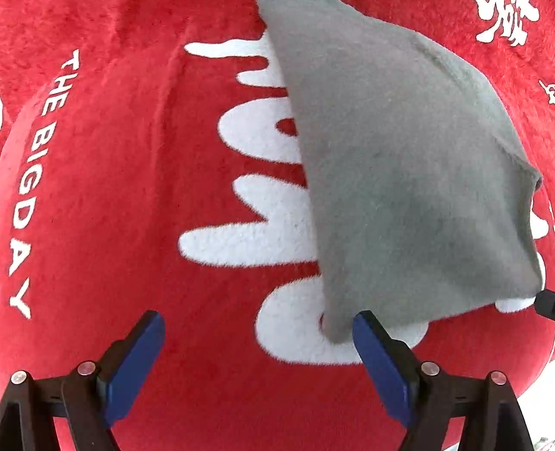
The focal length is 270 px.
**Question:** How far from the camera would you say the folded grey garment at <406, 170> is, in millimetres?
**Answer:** 168

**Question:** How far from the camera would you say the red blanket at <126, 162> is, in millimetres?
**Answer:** 177

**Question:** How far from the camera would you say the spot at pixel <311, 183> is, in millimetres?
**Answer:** 174

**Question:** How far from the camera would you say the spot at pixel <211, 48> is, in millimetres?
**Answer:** 209

